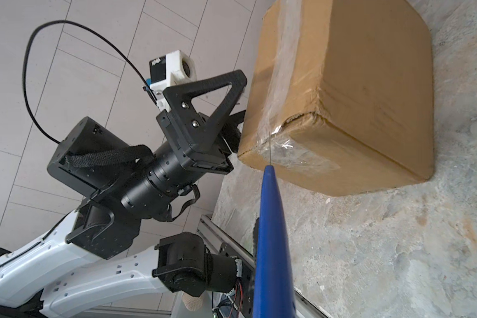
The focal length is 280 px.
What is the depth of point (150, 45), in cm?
69.2
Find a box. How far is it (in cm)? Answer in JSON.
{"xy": [349, 120], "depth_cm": 21.8}
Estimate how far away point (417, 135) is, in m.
0.268
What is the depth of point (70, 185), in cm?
30.9
